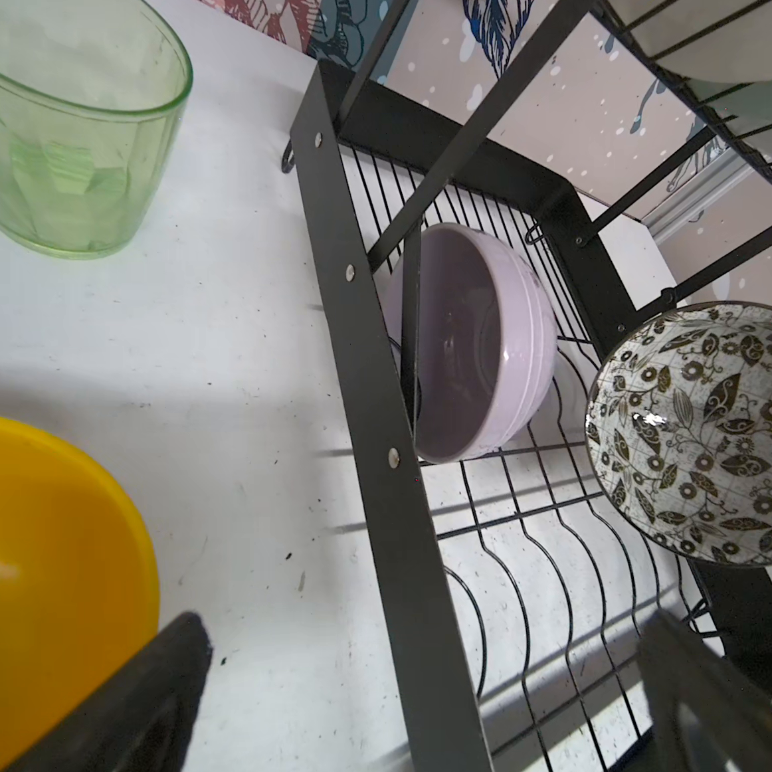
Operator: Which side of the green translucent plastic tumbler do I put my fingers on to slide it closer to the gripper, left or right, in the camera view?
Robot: left
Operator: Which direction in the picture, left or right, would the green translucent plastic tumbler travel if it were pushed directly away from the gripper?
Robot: left
